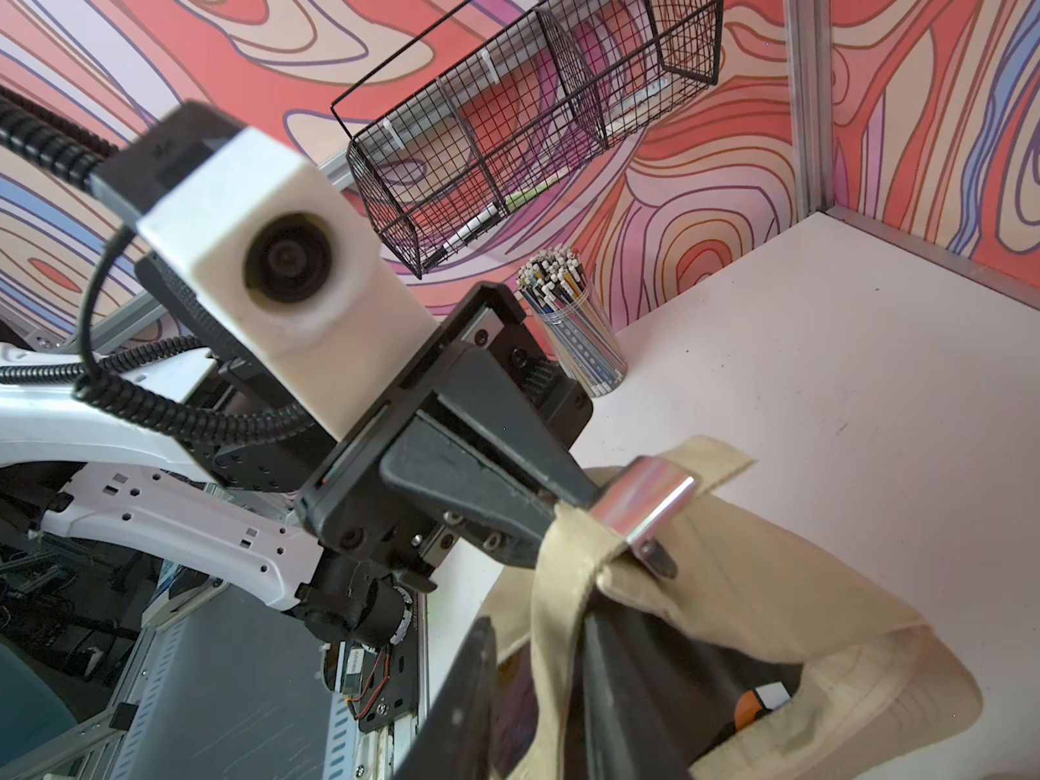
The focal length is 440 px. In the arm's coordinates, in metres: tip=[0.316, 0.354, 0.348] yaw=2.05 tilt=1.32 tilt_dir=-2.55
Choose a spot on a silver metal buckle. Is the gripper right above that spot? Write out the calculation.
Silver metal buckle: pixel (650, 502)
Where the gripper would land: (546, 638)
Error right in the picture ≈ 0.028 m
Error up in the picture ≈ 0.021 m
Picture right, in the arm's axes = (cos(yaw), sin(yaw)) = (cos(2.05), sin(2.05)) = (-0.461, 0.887)
Picture up, in the arm's axes = (-sin(yaw), cos(yaw)) = (-0.887, -0.461)
Move = error right × picture right + error up × picture up = 0.028 × (-0.461, 0.887) + 0.021 × (-0.887, -0.461) = (-0.032, 0.015) m
Target = tip + move = (0.316, 0.354) + (-0.032, 0.015) = (0.284, 0.369) m
Length of the move = √((-0.032)² + 0.015²) = 0.035 m
Lined up (within 0.02 m)? 0.035 ≥ 0.02, so no
